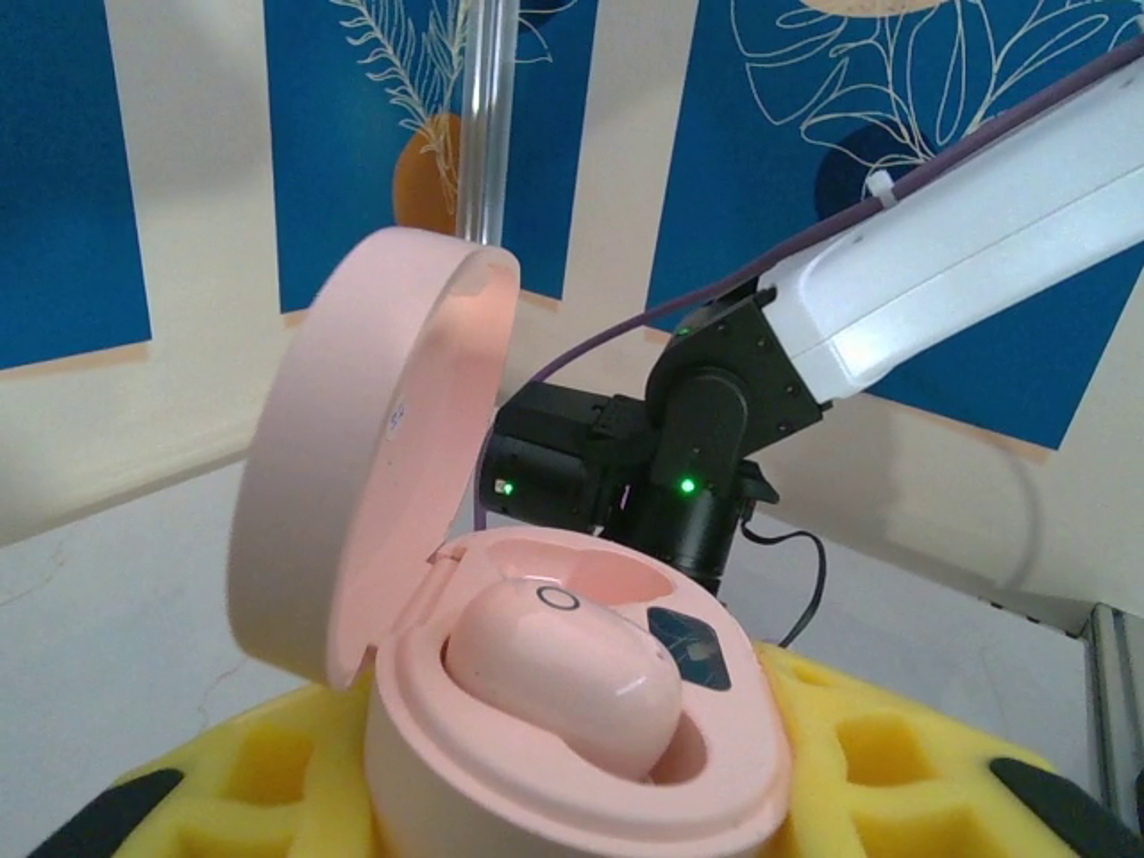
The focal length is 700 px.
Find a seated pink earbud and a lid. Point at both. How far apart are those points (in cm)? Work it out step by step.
Seated pink earbud: pixel (538, 651), depth ≈ 5.9 cm
Lid: pixel (379, 406), depth ≈ 4.6 cm
Difference across the image ≈ 2.3 cm
Depth difference = 5.9 - 4.6 = 1.3 cm
Straight-line distance = √(difference across the image² + depth difference²) = √(2.3² + 1.3²) = 2.6 cm
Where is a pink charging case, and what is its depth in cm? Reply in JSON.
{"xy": [458, 785], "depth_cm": 5.0}
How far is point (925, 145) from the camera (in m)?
0.60
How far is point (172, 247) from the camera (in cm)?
57.8
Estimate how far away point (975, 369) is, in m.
0.63
